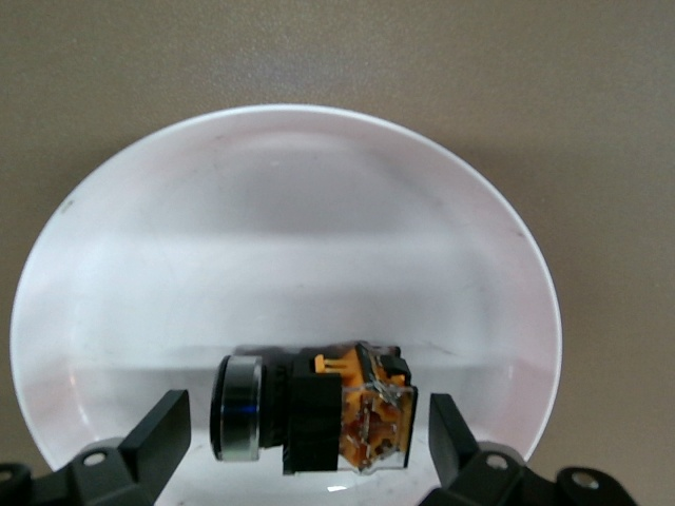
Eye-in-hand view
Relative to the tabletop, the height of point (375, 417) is 2.7 centimeters.
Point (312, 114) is 1.8 centimeters above the tabletop.
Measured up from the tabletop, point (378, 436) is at 2.8 centimeters.
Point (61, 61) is 0.0 centimeters above the tabletop.
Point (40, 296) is 1.5 centimeters above the tabletop.
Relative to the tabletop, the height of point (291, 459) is 3.0 centimeters.
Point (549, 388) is 2.1 centimeters above the tabletop.
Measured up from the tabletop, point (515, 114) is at 0.0 centimeters.
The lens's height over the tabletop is 14.0 centimeters.
